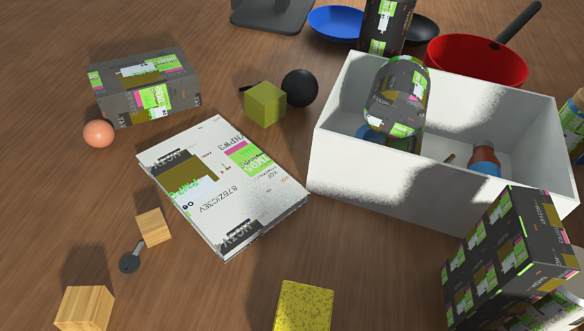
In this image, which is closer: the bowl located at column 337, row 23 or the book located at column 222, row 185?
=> The bowl located at column 337, row 23 and the book located at column 222, row 185 differ in depth, and the closer of them is the book.
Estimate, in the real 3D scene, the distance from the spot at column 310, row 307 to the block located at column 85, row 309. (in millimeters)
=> The Euclidean distance from the spot at column 310, row 307 to the block located at column 85, row 309 measures 227 millimetres.
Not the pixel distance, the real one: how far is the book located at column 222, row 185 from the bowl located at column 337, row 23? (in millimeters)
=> The book located at column 222, row 185 and the bowl located at column 337, row 23 sit about 556 millimetres from each other.
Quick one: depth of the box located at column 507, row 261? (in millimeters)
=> In this image, the depth of the box located at column 507, row 261 is roughly 316 millimetres.
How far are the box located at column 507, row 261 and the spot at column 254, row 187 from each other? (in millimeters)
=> Straight-line distance, the box located at column 507, row 261 to the spot at column 254, row 187: 311 millimetres.
